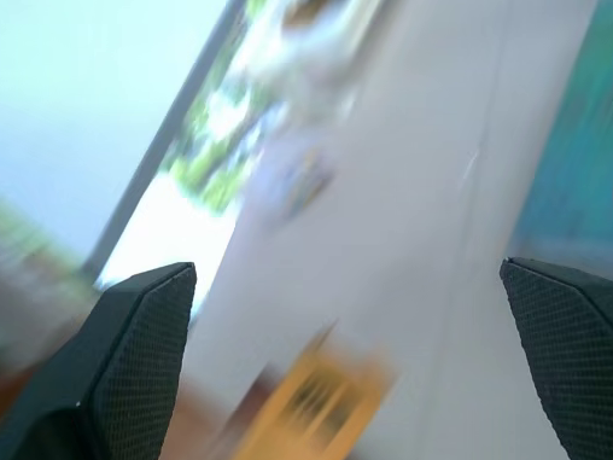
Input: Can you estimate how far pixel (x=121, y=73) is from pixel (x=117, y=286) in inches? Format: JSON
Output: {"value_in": 31.4}
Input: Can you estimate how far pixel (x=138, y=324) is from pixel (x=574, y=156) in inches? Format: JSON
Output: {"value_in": 13.8}
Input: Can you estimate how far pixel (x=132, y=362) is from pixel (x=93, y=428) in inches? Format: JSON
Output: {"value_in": 0.5}
